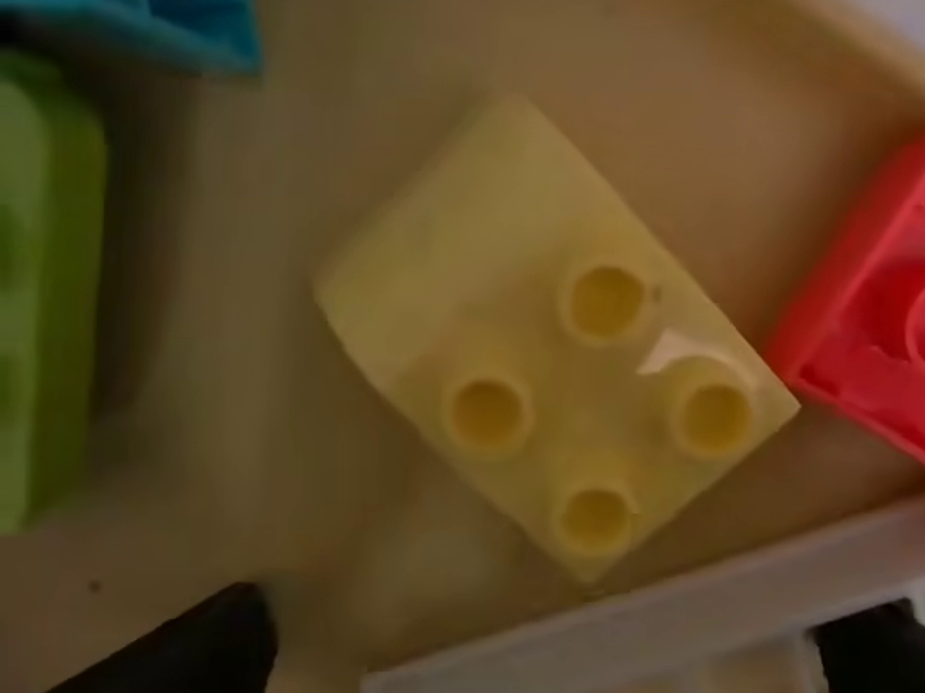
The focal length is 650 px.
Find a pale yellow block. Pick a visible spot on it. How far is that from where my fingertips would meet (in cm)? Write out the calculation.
Where the fingertips would meet: at (542, 621), depth ≈ 9.5 cm
Pale yellow block: at (504, 300), depth ≈ 7.3 cm
Ahead = object depth - fingertip depth = 7.3 - 9.5 = -2.2 cm
Right of the fingertips ≈ -0.4 cm
Down from the fingertips ≈ -4.4 cm
Total distance = √(ahead² + right² + down²) = √((-2.2)² + (-0.4)² + (-4.4)²) = 4.9 cm
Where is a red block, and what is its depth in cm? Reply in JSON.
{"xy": [917, 331], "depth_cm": 8.0}
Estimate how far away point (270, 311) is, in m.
0.084
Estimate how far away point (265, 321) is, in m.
0.085
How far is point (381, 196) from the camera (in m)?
0.080
